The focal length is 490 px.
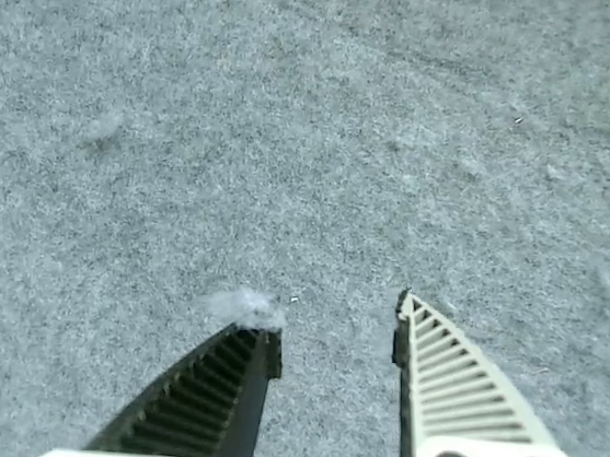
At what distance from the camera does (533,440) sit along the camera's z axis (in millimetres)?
81

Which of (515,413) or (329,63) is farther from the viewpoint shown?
(329,63)

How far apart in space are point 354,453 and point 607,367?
0.11 metres

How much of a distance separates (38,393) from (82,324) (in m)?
0.04

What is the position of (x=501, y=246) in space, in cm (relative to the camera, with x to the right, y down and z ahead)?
(8.2, 0.8, 20.6)

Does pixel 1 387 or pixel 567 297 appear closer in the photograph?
pixel 567 297

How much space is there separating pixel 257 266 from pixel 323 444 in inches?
3.19

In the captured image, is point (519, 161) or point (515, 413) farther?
point (519, 161)

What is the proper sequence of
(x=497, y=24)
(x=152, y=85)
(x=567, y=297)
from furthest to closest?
(x=152, y=85) > (x=497, y=24) > (x=567, y=297)

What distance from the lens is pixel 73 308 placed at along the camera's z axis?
0.23 meters

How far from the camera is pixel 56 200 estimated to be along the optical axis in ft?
0.80

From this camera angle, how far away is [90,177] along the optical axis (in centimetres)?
24.3

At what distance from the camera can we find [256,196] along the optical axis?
0.23 m

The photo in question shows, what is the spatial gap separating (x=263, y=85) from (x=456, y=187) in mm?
101

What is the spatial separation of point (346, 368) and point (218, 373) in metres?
0.11

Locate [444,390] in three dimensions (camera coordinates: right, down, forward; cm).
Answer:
(2.7, 3.1, 9.4)

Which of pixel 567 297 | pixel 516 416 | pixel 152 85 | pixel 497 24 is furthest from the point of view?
pixel 152 85

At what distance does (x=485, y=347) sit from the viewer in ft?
0.66

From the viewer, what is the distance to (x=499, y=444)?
0.254 feet

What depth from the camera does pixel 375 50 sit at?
229 mm

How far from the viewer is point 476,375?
0.10 meters

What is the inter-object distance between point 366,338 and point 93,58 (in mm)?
192

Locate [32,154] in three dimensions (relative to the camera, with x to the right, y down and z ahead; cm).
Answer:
(-13.6, -3.7, 25.0)
